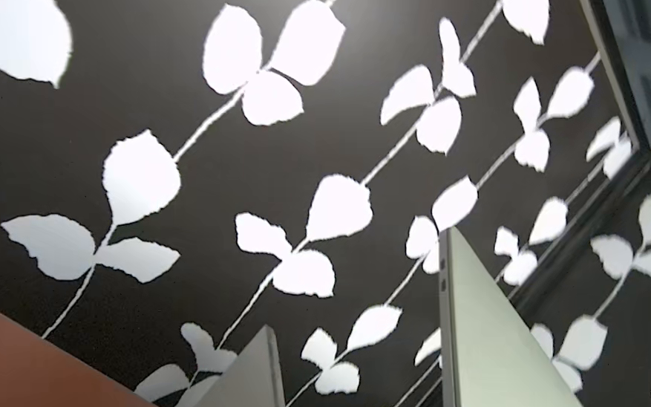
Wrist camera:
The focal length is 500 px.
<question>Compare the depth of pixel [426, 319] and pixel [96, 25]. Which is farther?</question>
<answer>Pixel [426, 319].</answer>
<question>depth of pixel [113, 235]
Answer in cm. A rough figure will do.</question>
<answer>~59 cm.</answer>
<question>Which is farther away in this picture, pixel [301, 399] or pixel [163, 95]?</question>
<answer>Pixel [301, 399].</answer>
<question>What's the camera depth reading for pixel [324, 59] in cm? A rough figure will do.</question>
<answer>~59 cm.</answer>
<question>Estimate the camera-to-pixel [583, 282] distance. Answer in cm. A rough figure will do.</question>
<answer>~89 cm.</answer>
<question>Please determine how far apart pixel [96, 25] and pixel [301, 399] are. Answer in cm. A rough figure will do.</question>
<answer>~59 cm.</answer>
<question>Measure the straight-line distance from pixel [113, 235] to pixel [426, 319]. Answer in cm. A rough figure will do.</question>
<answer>~52 cm.</answer>
